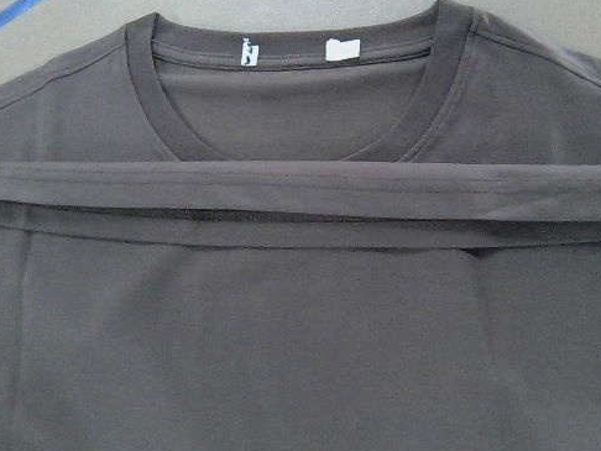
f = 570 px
Find the depth of the point at 379,276.
=> Measured from the camera, the point at 379,276 is 0.304 meters away.
How do the point at 111,278 and the point at 584,344 compare, which is closer to the camera?
=> Of the point at 111,278 and the point at 584,344, the lower depth value goes to the point at 584,344.
Say the depth of the point at 552,14.
=> The scene depth at the point at 552,14 is 0.311 meters.
Could you estimate how far the point at 543,10 is from the camera?
=> The scene depth at the point at 543,10 is 0.312 meters.
Tell me how far into the scene the point at 455,68 sits, measured from the camera.
=> The estimated depth of the point at 455,68 from the camera is 0.315 meters.
depth from camera for the point at 244,362
=> The depth of the point at 244,362 is 0.309 meters.
